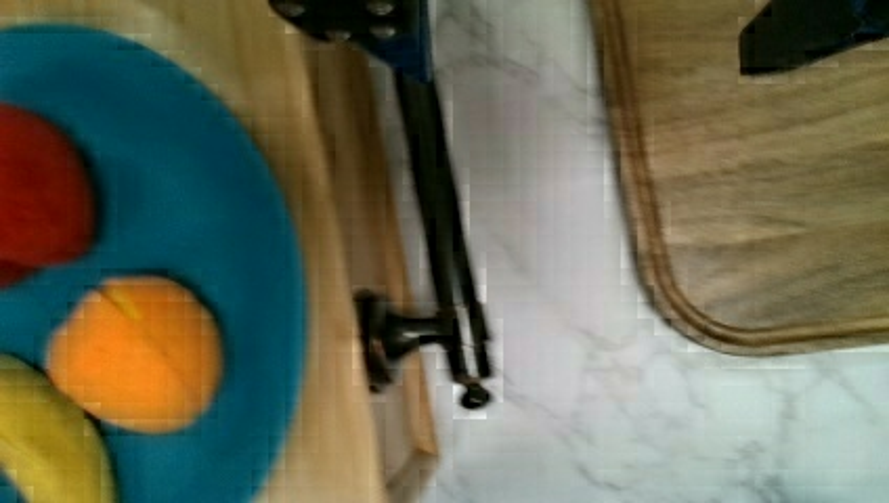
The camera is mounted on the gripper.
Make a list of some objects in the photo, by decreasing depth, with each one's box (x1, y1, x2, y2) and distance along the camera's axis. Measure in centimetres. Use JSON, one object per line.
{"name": "brown wooden tray", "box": [593, 0, 889, 354], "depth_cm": 35.9}
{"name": "black metal bracket", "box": [270, 0, 493, 409], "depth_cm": 30.8}
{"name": "light wooden box", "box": [0, 0, 436, 503], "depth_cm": 28.3}
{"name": "blue plate", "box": [0, 25, 306, 503], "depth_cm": 28.1}
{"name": "yellow banana", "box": [0, 354, 115, 503], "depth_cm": 25.8}
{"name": "red apple", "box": [0, 105, 94, 285], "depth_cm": 24.6}
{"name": "orange fruit", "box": [48, 277, 222, 434], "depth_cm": 23.1}

